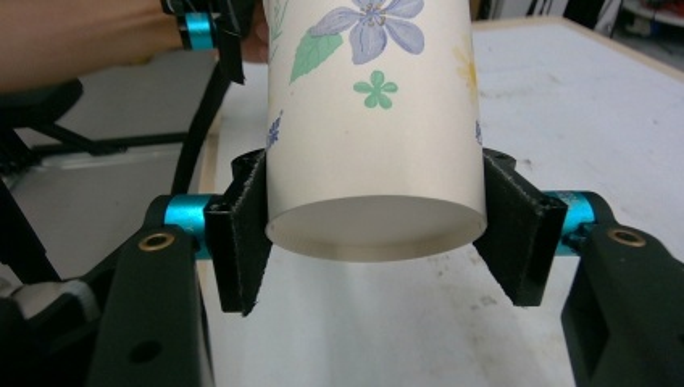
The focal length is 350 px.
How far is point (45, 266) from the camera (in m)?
0.479
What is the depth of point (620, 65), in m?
0.426
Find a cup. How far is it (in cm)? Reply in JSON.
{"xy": [375, 121], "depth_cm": 7.6}
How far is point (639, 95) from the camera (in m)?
0.367
